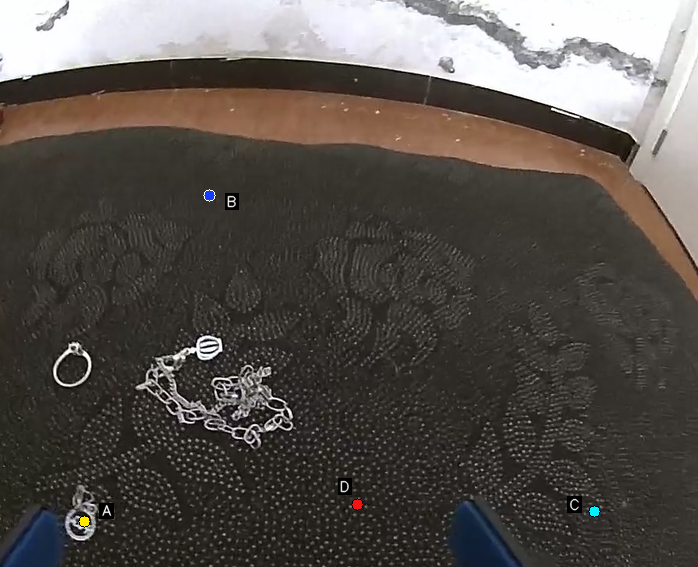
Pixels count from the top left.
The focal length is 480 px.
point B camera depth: 28.5 cm
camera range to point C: 18.1 cm
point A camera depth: 14.2 cm
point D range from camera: 16.9 cm
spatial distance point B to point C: 27.4 cm
